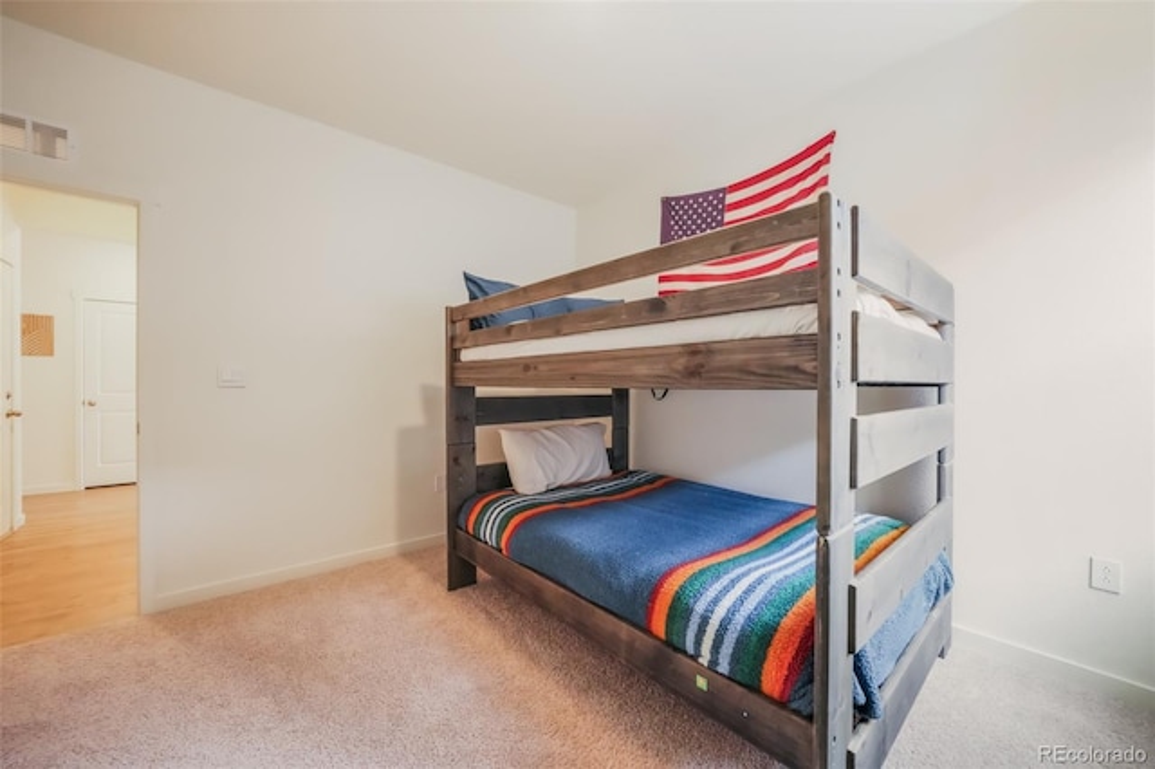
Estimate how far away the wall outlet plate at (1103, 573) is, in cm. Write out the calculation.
Edge pixels: (1105, 559), (1105, 593)
Physical span ≈ 11.3 cm
Span in the image = 593 − 559 = 34 px
Focal length ≈ 450 px
Distance from the camera = focal length × physical span / span in the image = 450 × 11.3 / 34 = 149.6 cm
